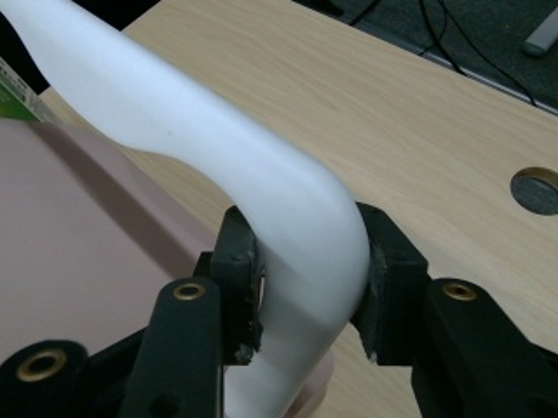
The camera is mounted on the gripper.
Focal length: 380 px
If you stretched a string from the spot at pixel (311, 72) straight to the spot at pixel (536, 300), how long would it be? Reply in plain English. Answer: Looks like 0.320 m.
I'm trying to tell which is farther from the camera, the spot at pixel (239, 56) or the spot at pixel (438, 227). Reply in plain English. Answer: The spot at pixel (239, 56).
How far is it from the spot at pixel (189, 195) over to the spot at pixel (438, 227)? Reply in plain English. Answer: Roughly 0.243 m in a straight line.
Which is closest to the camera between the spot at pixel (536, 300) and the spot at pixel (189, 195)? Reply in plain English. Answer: Should be the spot at pixel (536, 300).
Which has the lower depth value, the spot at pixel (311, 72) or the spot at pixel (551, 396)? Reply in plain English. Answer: The spot at pixel (551, 396), by the look of it.
